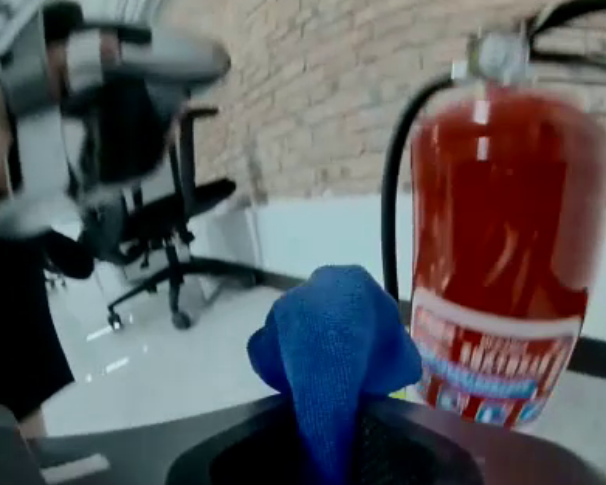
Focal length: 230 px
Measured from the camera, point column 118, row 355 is 0.602 meters away.
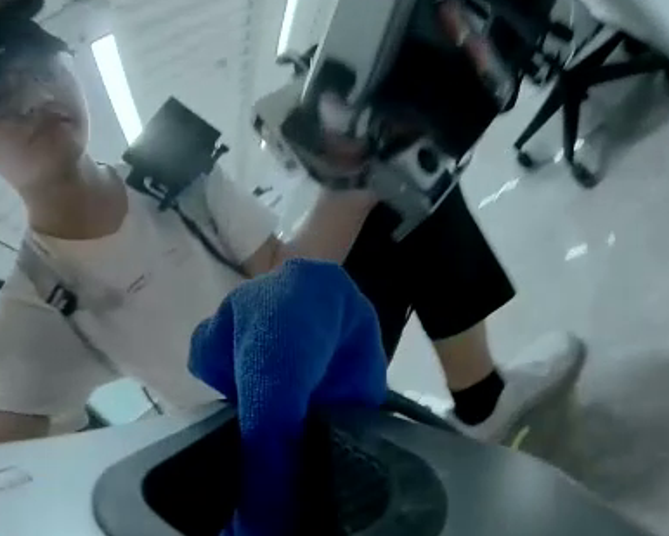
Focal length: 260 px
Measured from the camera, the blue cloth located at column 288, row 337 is 0.088 meters away.
